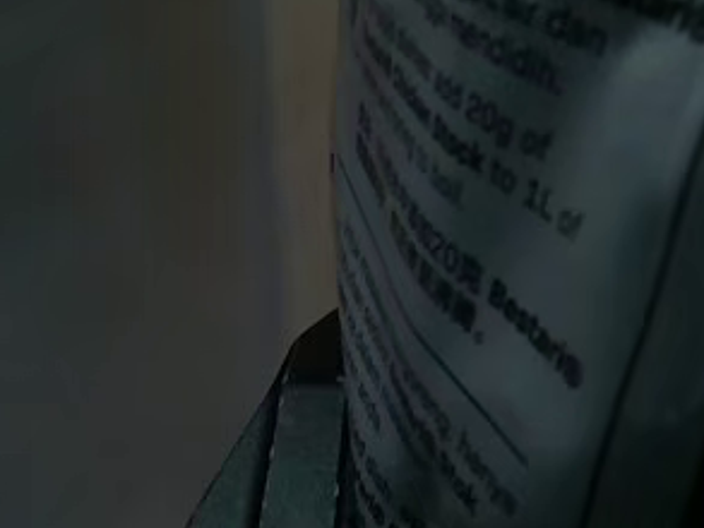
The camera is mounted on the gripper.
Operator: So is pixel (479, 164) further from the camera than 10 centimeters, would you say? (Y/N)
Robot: N
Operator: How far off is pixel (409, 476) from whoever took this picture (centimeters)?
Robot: About 6.2 centimeters from the camera.
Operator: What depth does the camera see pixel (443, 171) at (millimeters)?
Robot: 59 millimeters or so.
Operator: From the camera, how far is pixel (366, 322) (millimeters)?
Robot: It's roughly 66 millimeters from the lens.
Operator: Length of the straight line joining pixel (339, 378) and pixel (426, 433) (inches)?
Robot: Roughly 0.8 inches.
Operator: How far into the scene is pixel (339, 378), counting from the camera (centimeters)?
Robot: The depth is 8.1 centimeters.
